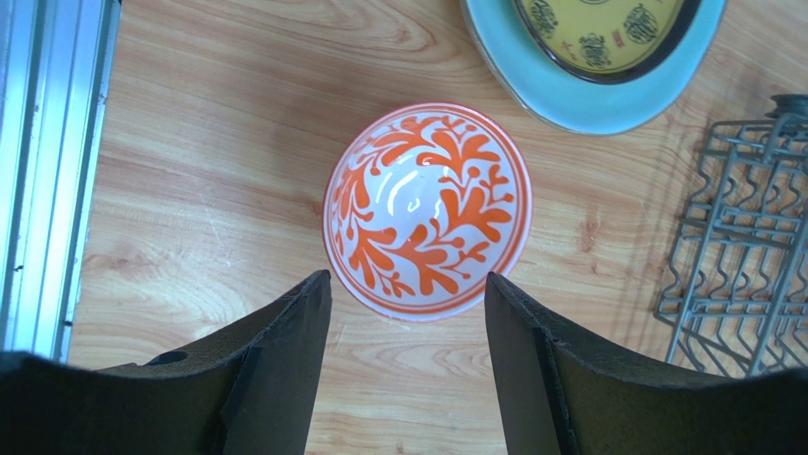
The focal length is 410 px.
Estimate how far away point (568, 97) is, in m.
0.240
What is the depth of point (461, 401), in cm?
32.1
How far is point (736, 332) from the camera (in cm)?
41.0
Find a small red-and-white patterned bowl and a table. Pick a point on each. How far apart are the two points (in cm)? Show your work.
Small red-and-white patterned bowl: at (427, 211), depth: about 25.9 cm
Table: at (209, 171), depth: about 22.7 cm
Gap in the image plane: about 12.4 cm
Depth gap = 25.9 - 22.7 = 3.2 cm
Straight-line distance = sqrt(gap in the image plane^2 + depth gap^2) = sqrt(12.4^2 + 3.2^2) = 12.8 cm
